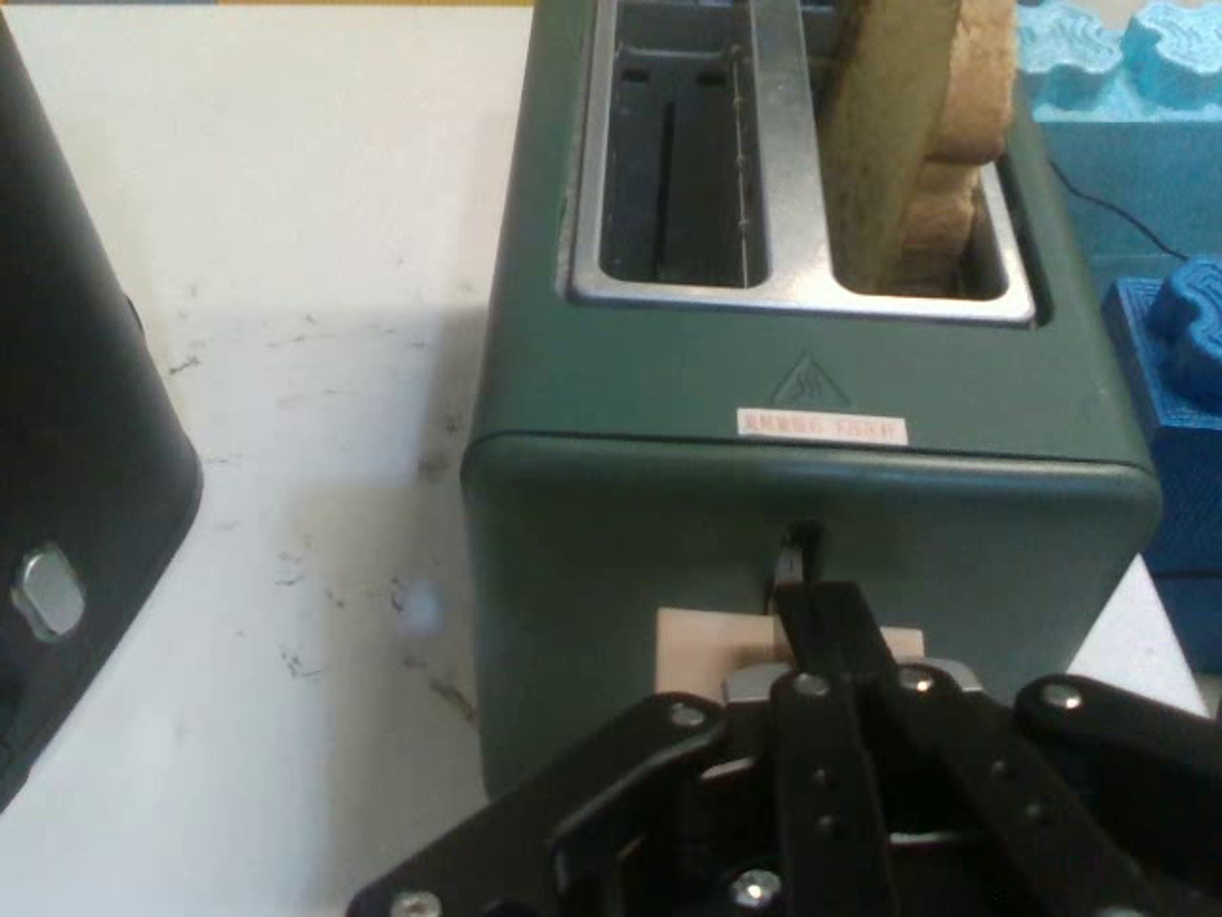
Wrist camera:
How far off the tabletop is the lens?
The camera is at 30.7 centimeters.
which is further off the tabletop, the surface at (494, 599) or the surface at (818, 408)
It's the surface at (818, 408).
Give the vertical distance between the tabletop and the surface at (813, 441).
Its height is 15.8 centimeters.
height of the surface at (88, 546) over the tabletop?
Its height is 4.0 centimeters.
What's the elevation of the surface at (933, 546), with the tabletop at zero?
Its height is 14.0 centimeters.
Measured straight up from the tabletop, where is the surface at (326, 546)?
Its height is 0.0 centimeters.
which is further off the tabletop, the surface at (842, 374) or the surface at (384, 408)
The surface at (842, 374) is higher.
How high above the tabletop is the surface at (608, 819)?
Its height is 19.0 centimeters.
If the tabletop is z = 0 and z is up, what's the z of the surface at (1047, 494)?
It's 15.3 centimeters up.
